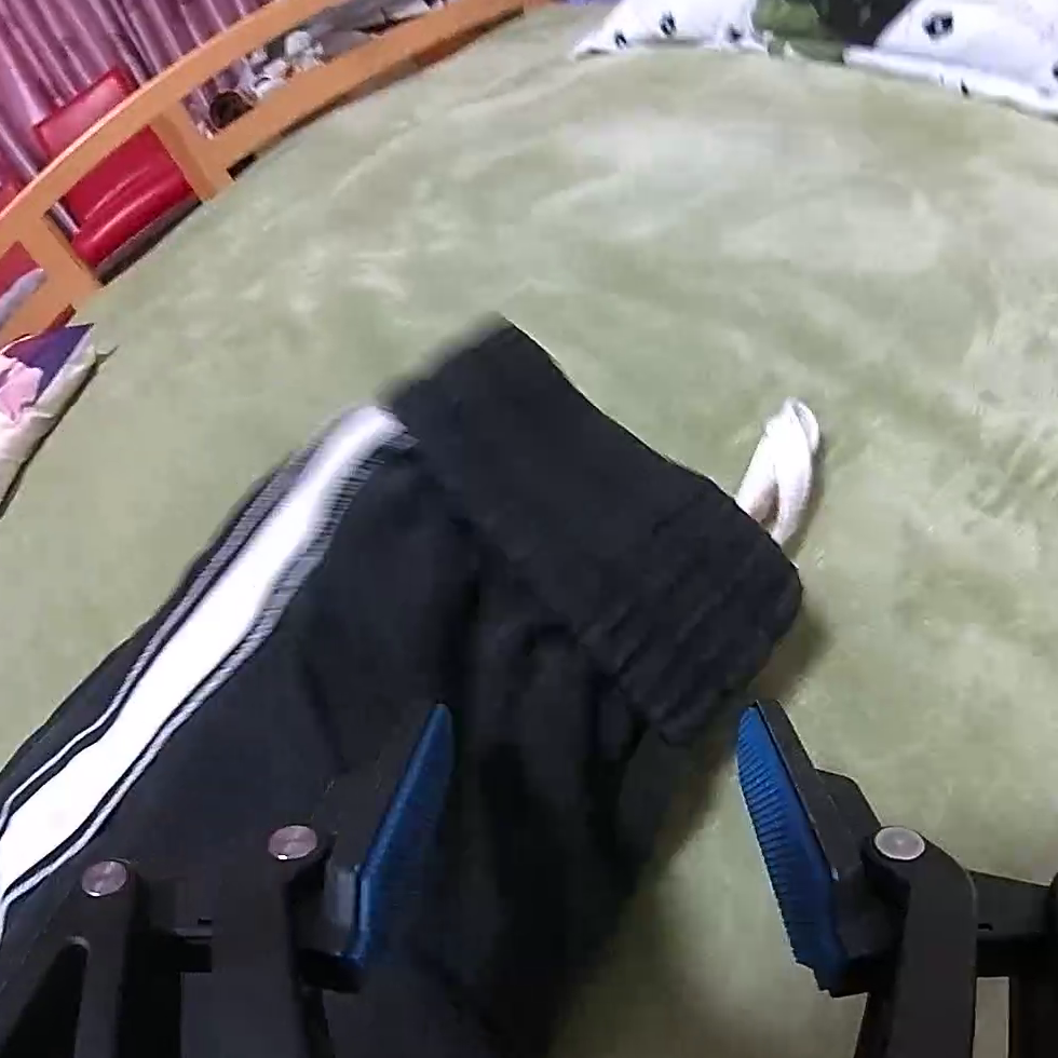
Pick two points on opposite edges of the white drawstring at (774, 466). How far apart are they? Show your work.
True size ≈ 2.2 cm
Edges: (751, 457), (815, 484)
Size in pixels = √((815 - 751)² + (484 - 457)²) = 69 px
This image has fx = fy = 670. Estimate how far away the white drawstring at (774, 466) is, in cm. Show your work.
Distance from the camera = focal length · true size / size in pixels = 670 · 2.2 / 69 = 21.4 cm
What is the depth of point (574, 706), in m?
0.150
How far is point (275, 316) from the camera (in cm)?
44.9
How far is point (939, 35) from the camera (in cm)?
35.6
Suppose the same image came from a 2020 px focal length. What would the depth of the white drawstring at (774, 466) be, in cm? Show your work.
Distance from the camera = focal length · true size / size in pixels = 2020 · 2.2 / 69 = 64.4 cm
